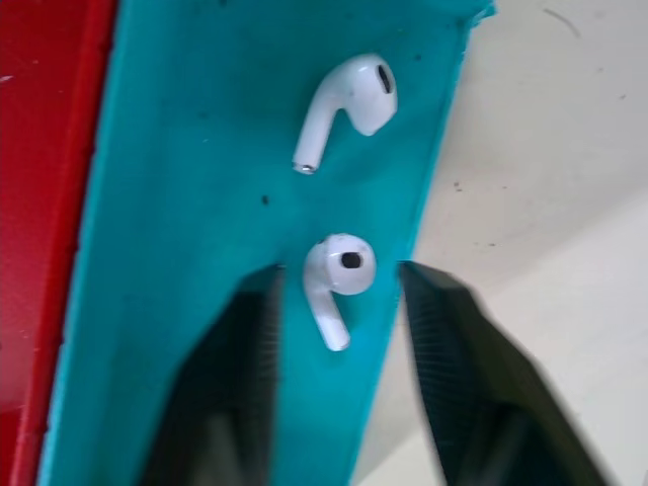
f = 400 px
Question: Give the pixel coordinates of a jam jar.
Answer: Not in view.

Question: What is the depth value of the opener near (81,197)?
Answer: Not found.

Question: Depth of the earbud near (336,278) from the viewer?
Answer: 105 millimeters.

